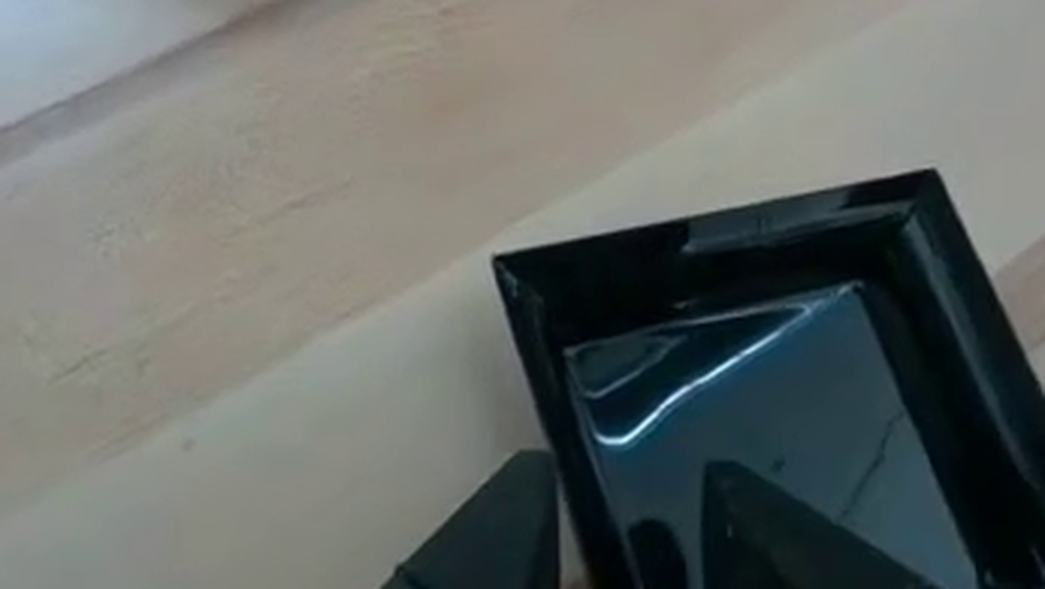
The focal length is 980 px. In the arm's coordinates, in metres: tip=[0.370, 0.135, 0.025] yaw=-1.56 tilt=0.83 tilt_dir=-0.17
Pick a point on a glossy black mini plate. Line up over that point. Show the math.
Glossy black mini plate: pixel (774, 336)
Where the gripper would land: (625, 517)
Gap right in the picture ~ 0.020 m
Gap up in the picture ~ 0.025 m
Picture right, in the arm's axes = (cos(yaw), sin(yaw)) = (cos(-1.56), sin(-1.56)) = (0.011, -1.000)
Picture up, in the arm's axes = (-sin(yaw), cos(yaw)) = (1.000, 0.011)
Move = gap right * picture right + gap up * picture up = 0.020 * (0.011, -1.000) + 0.025 * (1.000, 0.011) = (0.025, -0.020) m
New position = tip + move = (0.370, 0.135) + (0.025, -0.020) = (0.395, 0.115) m
Length of the move = sqrt(0.025**2 + (-0.020)**2) = 0.032 m
Already lined up (within 0.02 m)? 0.032 >= 0.02, so no
